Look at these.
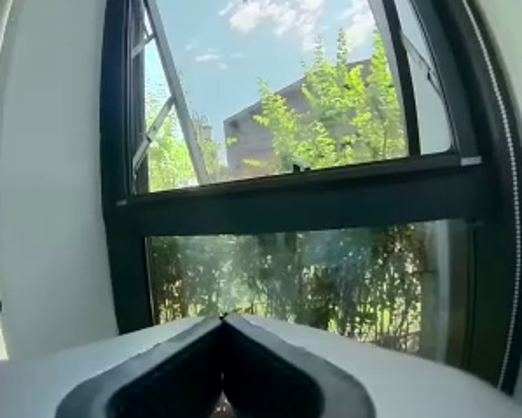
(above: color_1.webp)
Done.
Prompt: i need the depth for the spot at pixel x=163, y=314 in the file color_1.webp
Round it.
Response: 69 centimetres

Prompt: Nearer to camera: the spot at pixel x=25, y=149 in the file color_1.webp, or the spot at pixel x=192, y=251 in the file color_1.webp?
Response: the spot at pixel x=25, y=149 in the file color_1.webp

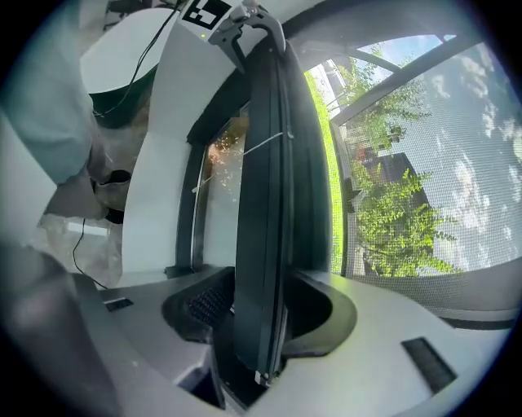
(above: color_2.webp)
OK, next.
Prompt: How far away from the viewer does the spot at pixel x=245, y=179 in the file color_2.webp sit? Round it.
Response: 16 centimetres

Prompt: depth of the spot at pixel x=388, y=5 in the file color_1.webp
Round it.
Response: 51 centimetres

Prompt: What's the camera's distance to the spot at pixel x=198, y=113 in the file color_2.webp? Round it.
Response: 45 centimetres

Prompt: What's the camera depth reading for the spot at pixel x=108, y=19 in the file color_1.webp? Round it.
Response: 54 centimetres

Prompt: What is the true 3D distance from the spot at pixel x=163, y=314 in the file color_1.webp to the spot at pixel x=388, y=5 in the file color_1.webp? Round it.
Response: 99 centimetres

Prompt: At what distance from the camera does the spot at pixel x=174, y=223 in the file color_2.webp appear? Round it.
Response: 59 centimetres

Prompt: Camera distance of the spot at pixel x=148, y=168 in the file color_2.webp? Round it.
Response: 51 centimetres

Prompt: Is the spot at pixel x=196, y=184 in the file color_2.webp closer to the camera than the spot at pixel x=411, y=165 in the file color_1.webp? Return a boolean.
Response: false

